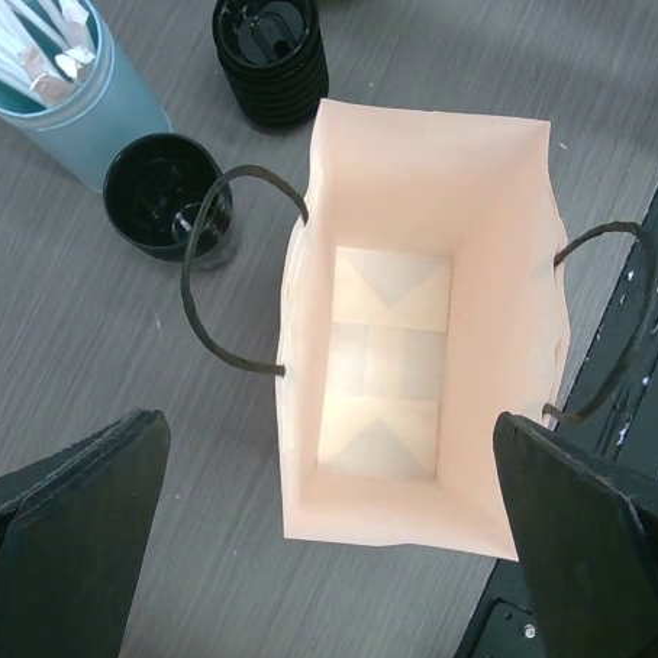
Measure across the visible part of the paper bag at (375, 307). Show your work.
True size ≈ 20.3 cm
Edge pixels: (353, 543), (395, 109)
Apparent size = √((395 - 353)² + (543 - 109)²) = 436 px
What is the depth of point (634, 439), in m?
0.513
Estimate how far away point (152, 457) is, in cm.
13.8
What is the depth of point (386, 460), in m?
0.520
